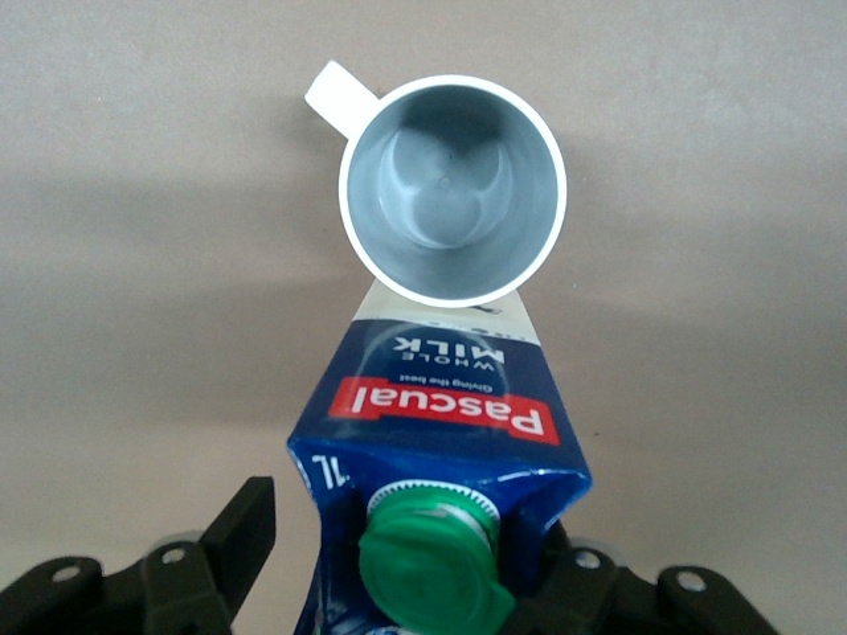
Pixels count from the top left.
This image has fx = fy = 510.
<question>To point the jaws dead-on at the milk at (437, 438), how much should they move horizontally and vertically in the gripper's own frame in cm? Leave out the unit. Use signs: + is right and down.</question>
<answer>(+1.3, -4.0)</answer>
<question>How far the fingers are from the carton at (404, 520) in cm? Leave out the unit.</question>
<answer>5.9</answer>
